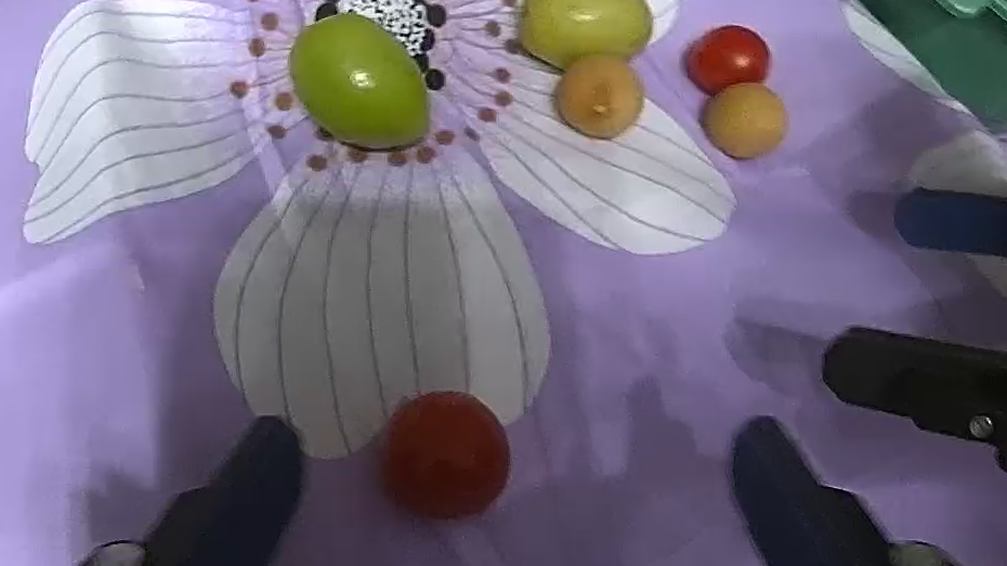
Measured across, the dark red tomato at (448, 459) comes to three centimetres.
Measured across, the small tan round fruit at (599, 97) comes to three centimetres.
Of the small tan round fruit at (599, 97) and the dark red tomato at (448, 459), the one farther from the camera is the small tan round fruit.
